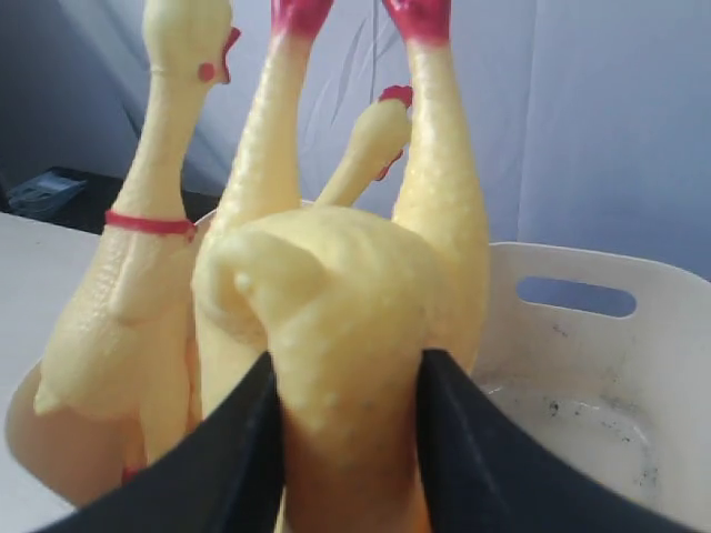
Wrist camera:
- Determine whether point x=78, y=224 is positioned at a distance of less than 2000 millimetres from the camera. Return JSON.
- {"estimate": true}
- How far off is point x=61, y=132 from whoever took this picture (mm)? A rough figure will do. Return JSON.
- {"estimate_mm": 1102}
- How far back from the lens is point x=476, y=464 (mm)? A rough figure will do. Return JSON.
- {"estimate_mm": 78}
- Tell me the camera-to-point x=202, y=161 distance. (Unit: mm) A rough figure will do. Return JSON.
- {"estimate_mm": 823}
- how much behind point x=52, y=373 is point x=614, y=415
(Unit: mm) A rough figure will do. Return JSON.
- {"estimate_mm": 92}
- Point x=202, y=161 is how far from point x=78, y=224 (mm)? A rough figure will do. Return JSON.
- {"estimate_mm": 388}
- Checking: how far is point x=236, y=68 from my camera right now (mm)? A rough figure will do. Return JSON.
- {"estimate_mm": 653}
